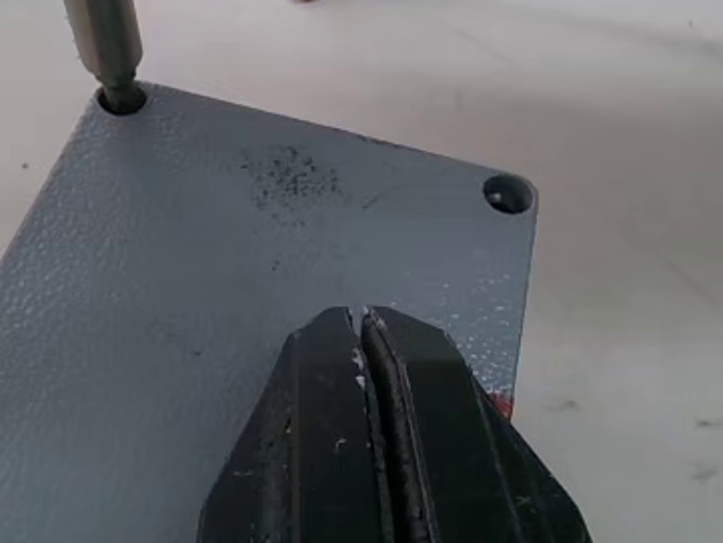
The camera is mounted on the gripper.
[request] Which one is more in the foreground, point (403, 433) or the lid near (223, 311)?
[reply] point (403, 433)
[request] 4.4 cm — is point (71, 431) closer than that to the camera? (yes/no)
[reply] No
[request] What depth does the camera see point (469, 281) at (centimetres)?
[reply] 11.3
[request] What's the distance from my viewpoint to point (289, 49) (centimetres)?
[reply] 20.7
[request] In terms of distance from the camera, by what margin does point (381, 17) exceed point (15, 355) (centimetres)?
[reply] 12.1
[request] How far is point (403, 433) located from the lid near (223, 311) (centimetres)?
[reply] 4.2
[request] How far is point (451, 41) from me, looking through this camera (centimetres)?
[reply] 21.7
